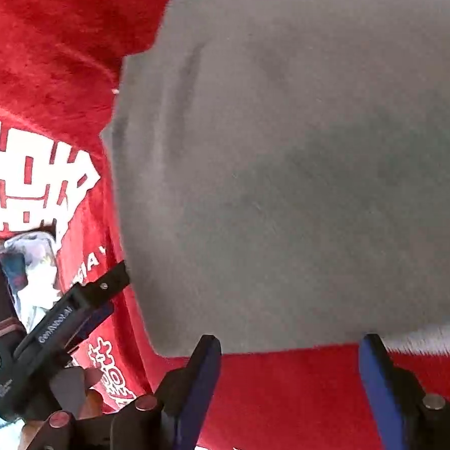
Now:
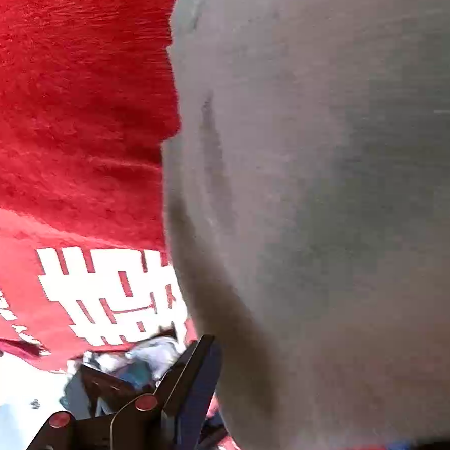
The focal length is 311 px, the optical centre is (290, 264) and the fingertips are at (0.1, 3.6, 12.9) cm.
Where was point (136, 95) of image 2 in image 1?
[129, 4]
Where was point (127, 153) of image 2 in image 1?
[91, 50]
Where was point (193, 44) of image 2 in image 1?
out of view
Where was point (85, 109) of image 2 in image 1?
out of view
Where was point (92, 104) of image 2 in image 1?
out of view
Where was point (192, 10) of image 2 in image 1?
out of view
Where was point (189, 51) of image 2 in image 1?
out of view
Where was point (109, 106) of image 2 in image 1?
[101, 3]
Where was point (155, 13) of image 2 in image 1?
out of view
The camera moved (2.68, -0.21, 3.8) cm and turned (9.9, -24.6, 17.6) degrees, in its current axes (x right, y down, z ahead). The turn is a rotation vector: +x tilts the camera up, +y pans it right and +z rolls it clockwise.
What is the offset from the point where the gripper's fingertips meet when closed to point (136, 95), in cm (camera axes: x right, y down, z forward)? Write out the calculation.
In image 1: (129, 4)
Lens distortion: too large to triangulate
Estimated depth ≈ 20.9 cm
Right of the camera ≈ -12.9 cm
Down from the camera ≈ -14.1 cm
From the fingertips = (right, down, depth) − fingertips = (-12.9, -14.1, 20.9) − (0.1, 3.6, 12.9) = (-13.0, -17.7, 8.0) cm
Between the fingers? no
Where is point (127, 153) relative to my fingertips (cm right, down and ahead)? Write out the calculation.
In image 1: (91, 50)
Lens distortion: too large to triangulate
Estimated depth ≈ 25.2 cm
Right of the camera ≈ -15.5 cm
Down from the camera ≈ -10.6 cm
From the fingertips = (right, down, depth) − fingertips = (-15.5, -10.6, 25.2) − (0.1, 3.6, 12.9) = (-15.6, -14.2, 12.3) cm
Between the fingers? no
